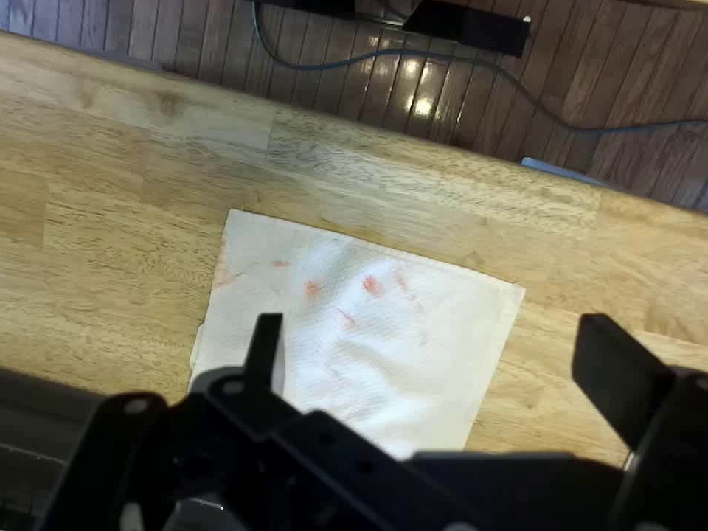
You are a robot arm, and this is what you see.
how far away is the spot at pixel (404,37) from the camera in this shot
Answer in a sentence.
The depth is 128.7 centimetres.

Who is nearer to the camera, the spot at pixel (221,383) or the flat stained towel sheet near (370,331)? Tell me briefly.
The spot at pixel (221,383), it seems.

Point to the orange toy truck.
I can't see the orange toy truck here.

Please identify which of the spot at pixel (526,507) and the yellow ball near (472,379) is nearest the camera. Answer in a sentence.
I can't find the yellow ball in this picture.

